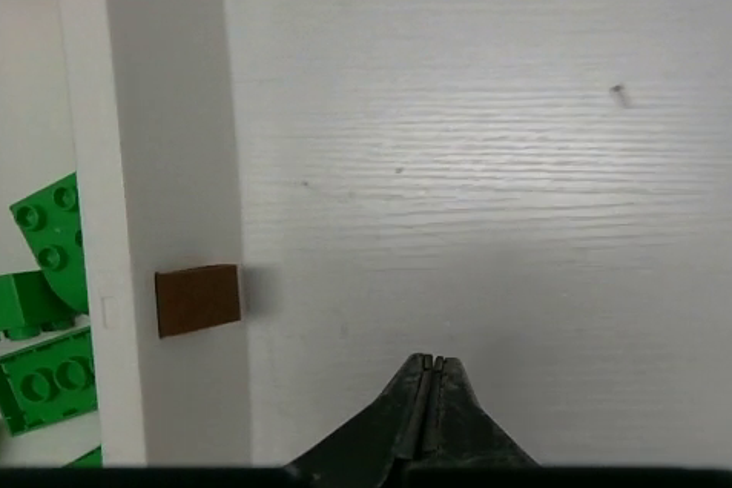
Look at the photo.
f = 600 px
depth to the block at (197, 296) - 20 cm
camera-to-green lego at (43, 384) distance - 24 cm
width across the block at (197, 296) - 2 cm
